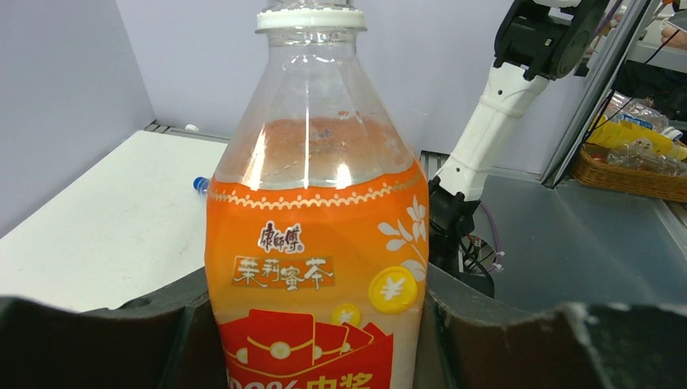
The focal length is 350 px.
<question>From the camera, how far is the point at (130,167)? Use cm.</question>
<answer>The camera is 79.7 centimeters from the point at (130,167).</answer>
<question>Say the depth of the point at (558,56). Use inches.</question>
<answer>Somewhere near 15.9 inches.</answer>
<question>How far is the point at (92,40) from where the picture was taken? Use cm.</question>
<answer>74.7 centimeters.</answer>
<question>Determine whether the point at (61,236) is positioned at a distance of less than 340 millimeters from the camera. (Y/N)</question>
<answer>N</answer>
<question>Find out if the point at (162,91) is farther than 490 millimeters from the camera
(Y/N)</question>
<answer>Y</answer>
